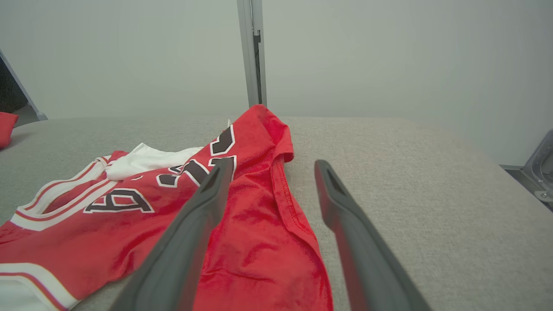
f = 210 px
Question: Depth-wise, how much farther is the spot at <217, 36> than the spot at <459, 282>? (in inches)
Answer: 18.0

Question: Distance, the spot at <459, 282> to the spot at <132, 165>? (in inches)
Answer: 14.3

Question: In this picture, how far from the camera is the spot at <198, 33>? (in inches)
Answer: 24.7

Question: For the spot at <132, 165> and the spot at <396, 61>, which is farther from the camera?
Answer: spot at <396, 61>

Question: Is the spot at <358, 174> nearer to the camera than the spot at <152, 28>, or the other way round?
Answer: spot at <358, 174>

